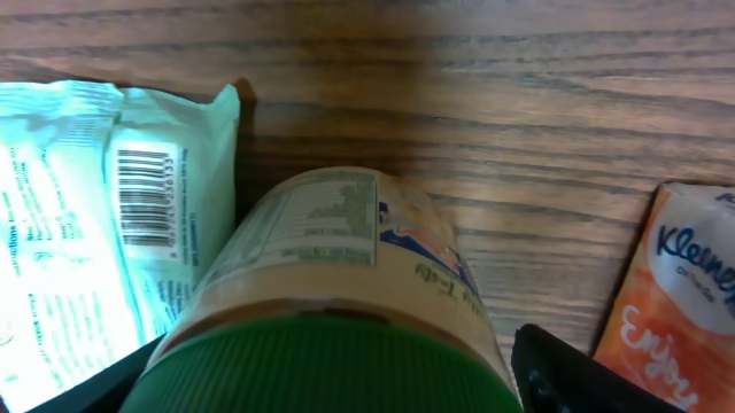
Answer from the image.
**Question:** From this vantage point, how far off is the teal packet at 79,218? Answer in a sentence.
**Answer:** The camera is 0.092 m from the teal packet at 79,218.

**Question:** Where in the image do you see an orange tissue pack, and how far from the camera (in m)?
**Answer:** 683,299, 0.091 m

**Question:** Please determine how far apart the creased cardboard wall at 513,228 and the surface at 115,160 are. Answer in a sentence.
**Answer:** I can't spot any creased cardboard wall.

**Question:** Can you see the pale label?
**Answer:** yes

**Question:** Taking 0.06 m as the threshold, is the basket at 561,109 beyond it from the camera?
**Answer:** I'd need a view that shows the basket, and this one doesn't.

